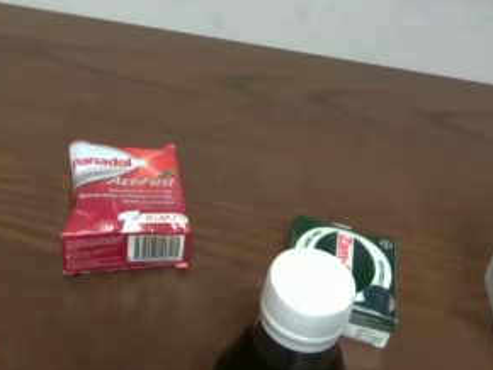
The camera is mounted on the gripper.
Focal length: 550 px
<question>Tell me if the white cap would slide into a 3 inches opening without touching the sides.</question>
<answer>Yes</answer>
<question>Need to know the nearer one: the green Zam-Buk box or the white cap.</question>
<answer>The white cap</answer>
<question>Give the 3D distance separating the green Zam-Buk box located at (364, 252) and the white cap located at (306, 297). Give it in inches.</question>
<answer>6.0 inches</answer>
